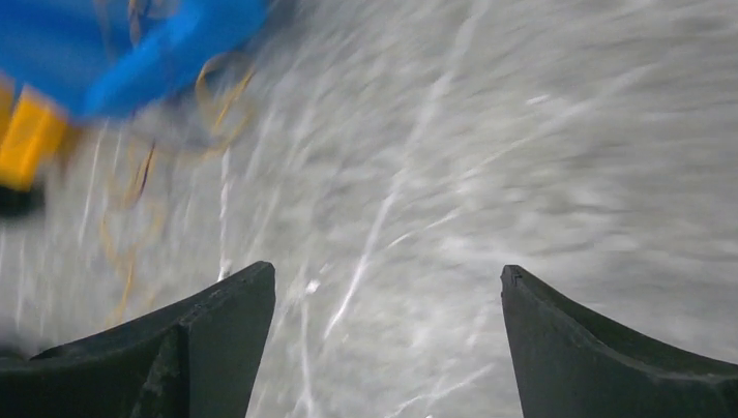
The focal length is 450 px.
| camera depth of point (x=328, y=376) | 283 mm. |
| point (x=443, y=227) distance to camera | 235 mm. |
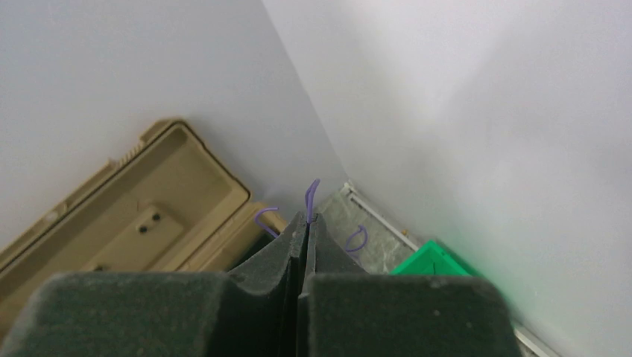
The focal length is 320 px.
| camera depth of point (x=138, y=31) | 432 mm. |
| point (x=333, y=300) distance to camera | 31 mm. |
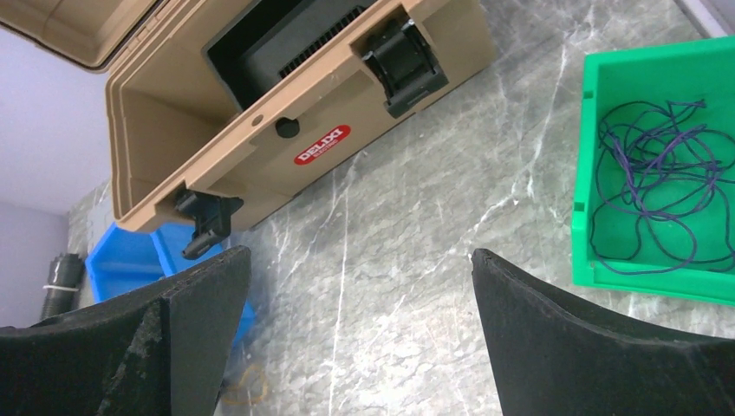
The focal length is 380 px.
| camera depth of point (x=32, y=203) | 831 mm. |
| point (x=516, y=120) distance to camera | 393 mm. |
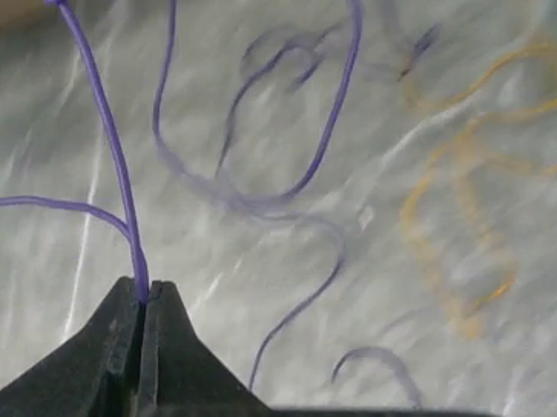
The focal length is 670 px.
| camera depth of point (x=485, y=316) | 341 mm. |
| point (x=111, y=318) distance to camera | 113 mm. |
